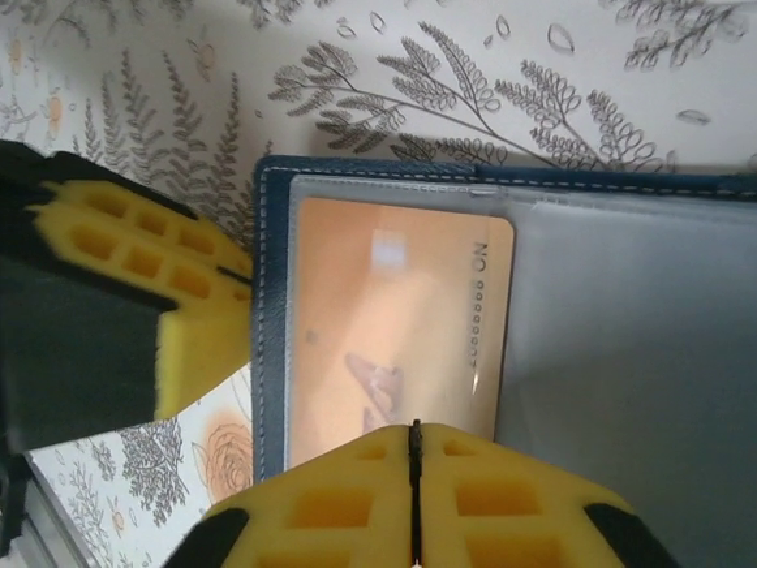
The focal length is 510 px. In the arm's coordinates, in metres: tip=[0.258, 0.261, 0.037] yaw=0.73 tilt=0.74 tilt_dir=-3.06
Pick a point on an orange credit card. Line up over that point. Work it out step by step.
Orange credit card: at (399, 304)
Going straight down, the gripper lands at: (459, 423)
Gap right in the image: about -0.013 m
Gap up in the image: about 0.025 m
Image right, in the arm's axes = (cos(yaw), sin(yaw)) = (cos(0.73), sin(0.73)) = (0.745, 0.667)
Image up, in the arm's axes = (-sin(yaw), cos(yaw)) = (-0.667, 0.745)
Move = gap right * image right + gap up * image up = -0.013 * (0.745, 0.667) + 0.025 * (-0.667, 0.745) = (-0.026, 0.010) m
Target = tip + move = (0.258, 0.261) + (-0.026, 0.010) = (0.232, 0.271) m
Length of the move = sqrt((-0.026)^2 + 0.010^2) = 0.028 m
Lined up already (within 0.02 m)? 0.028 >= 0.02, so no
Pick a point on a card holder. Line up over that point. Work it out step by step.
Card holder: at (662, 369)
Going straight down, the gripper lands at: (459, 423)
Gap right in the image: about 0.037 m
Gap up in the image: about 0.015 m
Image right, in the arm's axes = (cos(yaw), sin(yaw)) = (cos(0.73), sin(0.73)) = (0.745, 0.667)
Image up, in the arm's axes = (-sin(yaw), cos(yaw)) = (-0.667, 0.745)
Move = gap right * image right + gap up * image up = 0.037 * (0.745, 0.667) + 0.015 * (-0.667, 0.745) = (0.018, 0.036) m
Target = tip + move = (0.258, 0.261) + (0.018, 0.036) = (0.276, 0.297) m
Length of the move = sqrt(0.018^2 + 0.036^2) = 0.040 m
Lined up already (within 0.02 m)? 0.040 >= 0.02, so no
